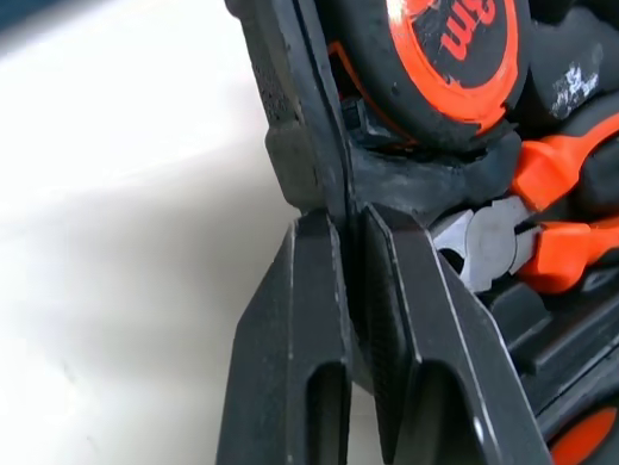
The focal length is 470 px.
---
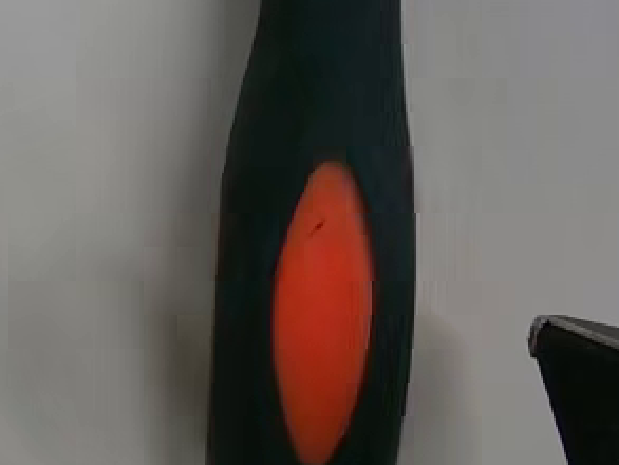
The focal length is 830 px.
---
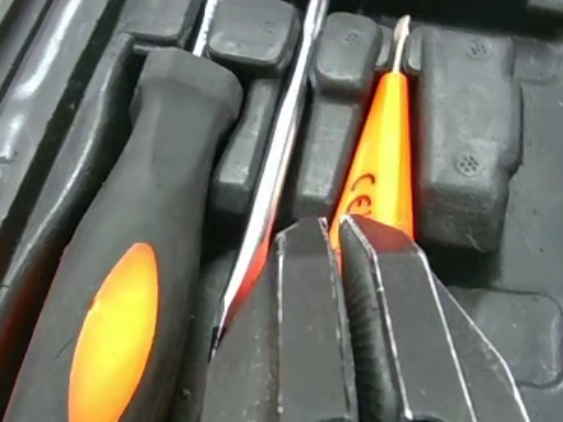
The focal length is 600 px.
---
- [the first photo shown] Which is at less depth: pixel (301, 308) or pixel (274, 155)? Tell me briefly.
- Pixel (301, 308) is nearer the lens.
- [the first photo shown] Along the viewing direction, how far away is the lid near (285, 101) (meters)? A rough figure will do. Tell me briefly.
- About 0.09 metres.
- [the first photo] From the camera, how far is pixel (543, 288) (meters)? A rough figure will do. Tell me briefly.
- Pixel (543, 288) sits about 0.13 metres away.
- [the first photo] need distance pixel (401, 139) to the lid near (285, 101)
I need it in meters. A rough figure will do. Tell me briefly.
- Around 0.03 metres.
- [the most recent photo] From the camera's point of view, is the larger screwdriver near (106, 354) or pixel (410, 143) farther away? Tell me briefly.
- The more distant is pixel (410, 143).
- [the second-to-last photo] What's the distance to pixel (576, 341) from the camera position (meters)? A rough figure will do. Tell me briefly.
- Roughly 0.09 metres from the viewpoint.
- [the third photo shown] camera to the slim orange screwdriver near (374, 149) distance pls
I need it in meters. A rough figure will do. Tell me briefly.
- Looks like 0.12 metres.
